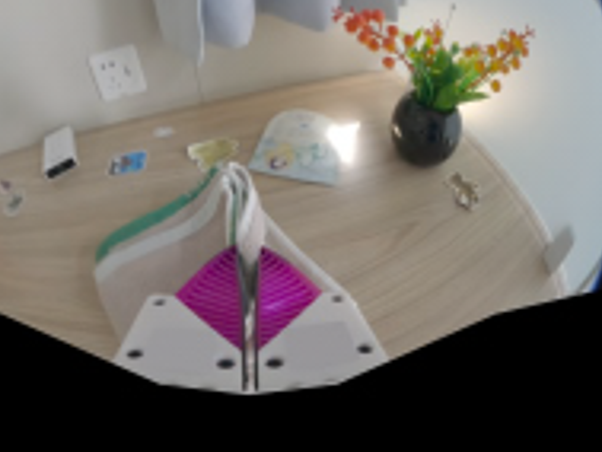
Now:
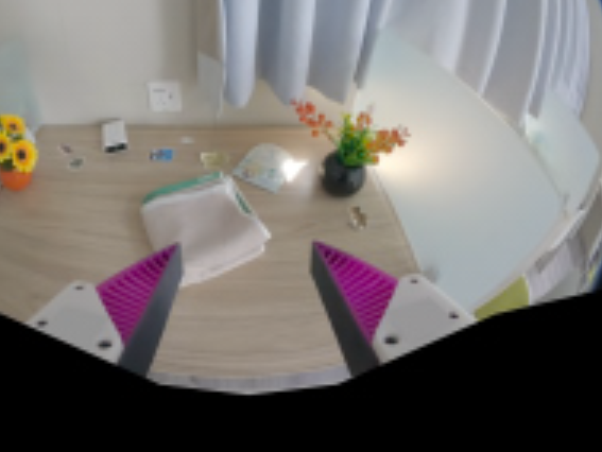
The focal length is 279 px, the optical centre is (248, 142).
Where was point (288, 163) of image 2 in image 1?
[333, 132]
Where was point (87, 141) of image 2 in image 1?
[29, 167]
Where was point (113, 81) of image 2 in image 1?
[43, 71]
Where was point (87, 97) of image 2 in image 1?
[19, 105]
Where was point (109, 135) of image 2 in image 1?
[50, 151]
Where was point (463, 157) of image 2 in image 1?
[585, 63]
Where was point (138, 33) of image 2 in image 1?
out of view
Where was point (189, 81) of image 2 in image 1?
[149, 40]
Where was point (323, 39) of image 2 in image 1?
out of view
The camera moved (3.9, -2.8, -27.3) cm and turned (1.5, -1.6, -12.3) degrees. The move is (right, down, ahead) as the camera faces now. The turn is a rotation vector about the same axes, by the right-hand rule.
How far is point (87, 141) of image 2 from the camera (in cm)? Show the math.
Match in image 1: (29, 167)
Lens distortion: too large to triangulate
Depth ≈ 68.9 cm
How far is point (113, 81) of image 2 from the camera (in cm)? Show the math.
Match in image 1: (43, 71)
Lens distortion: too large to triangulate
Depth ≈ 67.4 cm
